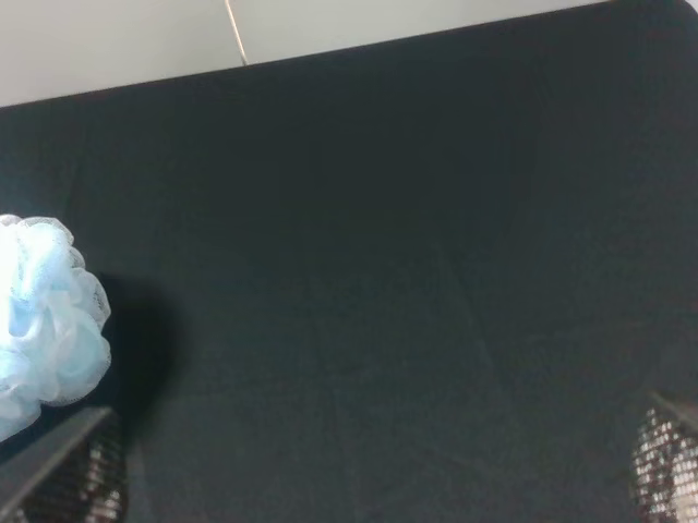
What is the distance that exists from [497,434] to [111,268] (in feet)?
1.011

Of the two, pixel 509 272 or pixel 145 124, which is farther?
pixel 145 124

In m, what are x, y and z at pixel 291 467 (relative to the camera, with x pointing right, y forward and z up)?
(-0.035, 0.388, -0.120)

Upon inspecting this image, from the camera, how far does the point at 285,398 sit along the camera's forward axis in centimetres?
41.8

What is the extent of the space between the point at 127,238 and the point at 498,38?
1.283 feet

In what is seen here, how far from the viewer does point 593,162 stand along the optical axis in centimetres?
51.8

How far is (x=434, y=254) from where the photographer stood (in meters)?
0.479

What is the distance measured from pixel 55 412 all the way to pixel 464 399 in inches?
10.25

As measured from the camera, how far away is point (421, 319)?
0.444 meters

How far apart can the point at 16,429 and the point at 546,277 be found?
1.156 feet

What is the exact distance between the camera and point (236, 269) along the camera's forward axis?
492 mm

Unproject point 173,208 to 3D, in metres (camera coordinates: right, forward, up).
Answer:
(-0.145, 0.543, 0.044)

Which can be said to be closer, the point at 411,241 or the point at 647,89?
the point at 411,241

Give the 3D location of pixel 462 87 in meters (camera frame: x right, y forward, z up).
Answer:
(0.100, 0.600, 0.157)

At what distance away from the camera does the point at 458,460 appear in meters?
0.380

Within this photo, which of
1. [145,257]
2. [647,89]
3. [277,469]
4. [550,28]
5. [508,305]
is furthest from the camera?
[550,28]

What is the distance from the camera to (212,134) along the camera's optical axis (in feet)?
1.968

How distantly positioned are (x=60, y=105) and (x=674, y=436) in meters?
0.667

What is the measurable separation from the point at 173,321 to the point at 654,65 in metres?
0.461

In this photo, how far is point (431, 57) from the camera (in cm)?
63.6

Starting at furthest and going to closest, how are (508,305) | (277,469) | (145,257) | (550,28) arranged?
(550,28)
(145,257)
(508,305)
(277,469)

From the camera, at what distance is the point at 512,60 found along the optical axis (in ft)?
2.027

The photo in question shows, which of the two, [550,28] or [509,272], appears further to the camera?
[550,28]
